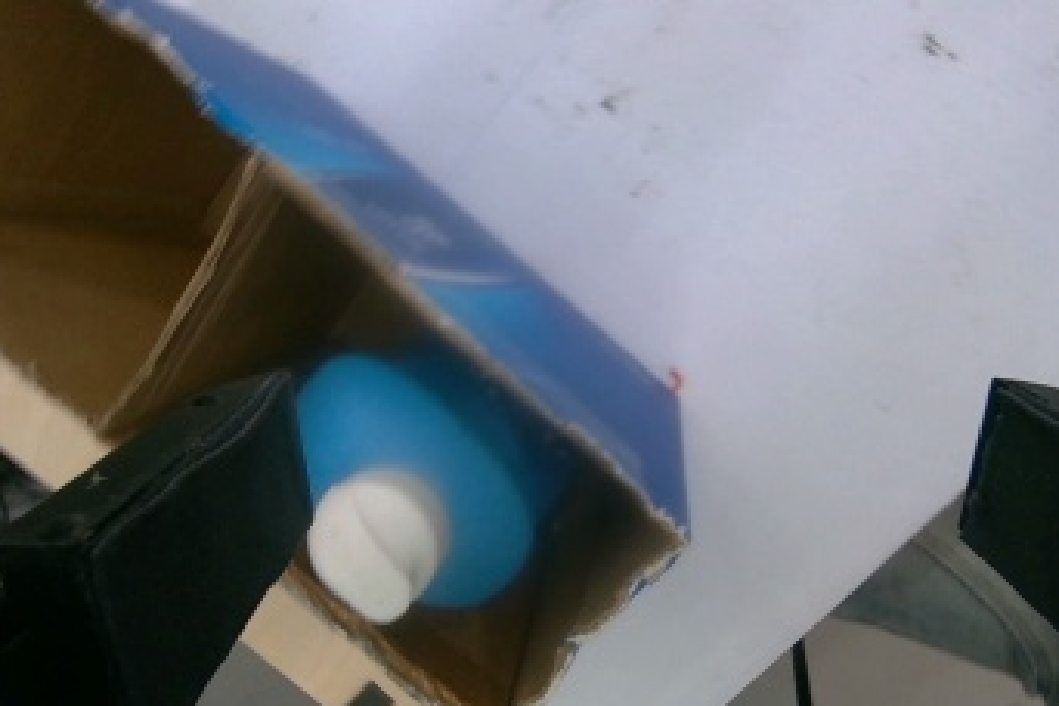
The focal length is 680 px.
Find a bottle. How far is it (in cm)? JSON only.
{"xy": [441, 469], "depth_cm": 17.6}
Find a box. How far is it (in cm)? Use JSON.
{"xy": [178, 233], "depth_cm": 32.3}
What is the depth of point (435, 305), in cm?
17.5
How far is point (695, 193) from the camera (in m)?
0.32
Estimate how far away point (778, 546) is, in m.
0.35
